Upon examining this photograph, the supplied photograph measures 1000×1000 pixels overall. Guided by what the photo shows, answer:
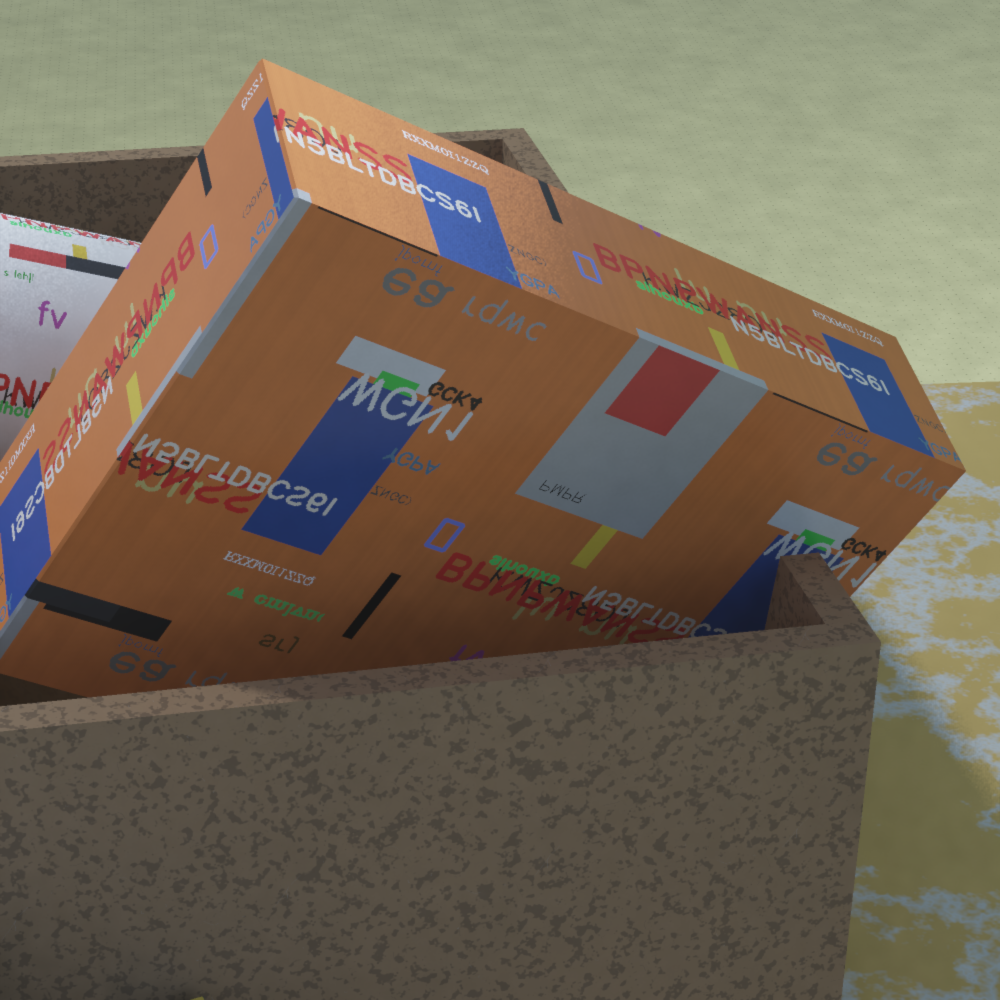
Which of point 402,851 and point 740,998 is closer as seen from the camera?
point 402,851

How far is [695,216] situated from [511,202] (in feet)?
8.175

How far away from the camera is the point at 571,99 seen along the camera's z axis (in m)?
3.473

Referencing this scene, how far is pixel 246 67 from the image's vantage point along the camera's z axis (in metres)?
3.568

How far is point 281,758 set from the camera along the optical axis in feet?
1.980

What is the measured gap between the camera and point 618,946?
65.5 centimetres

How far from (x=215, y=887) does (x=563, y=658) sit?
0.105 meters

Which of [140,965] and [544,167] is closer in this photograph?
[140,965]

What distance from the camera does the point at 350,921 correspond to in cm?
63.2

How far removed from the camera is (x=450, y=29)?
375.5 cm

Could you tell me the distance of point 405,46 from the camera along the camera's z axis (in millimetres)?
3674

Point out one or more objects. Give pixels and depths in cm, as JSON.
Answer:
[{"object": "box", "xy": [431, 425], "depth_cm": 60.7}]

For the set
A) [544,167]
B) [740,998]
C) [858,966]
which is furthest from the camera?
[544,167]

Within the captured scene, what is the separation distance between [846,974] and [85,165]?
0.414 metres

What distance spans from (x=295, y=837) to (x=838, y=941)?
15.9 centimetres

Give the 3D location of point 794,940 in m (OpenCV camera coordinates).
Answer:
(0.080, 0.120, 0.668)

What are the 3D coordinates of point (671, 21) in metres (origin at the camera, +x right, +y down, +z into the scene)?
(0.268, -0.747, 3.818)

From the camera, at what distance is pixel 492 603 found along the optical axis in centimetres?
65.5
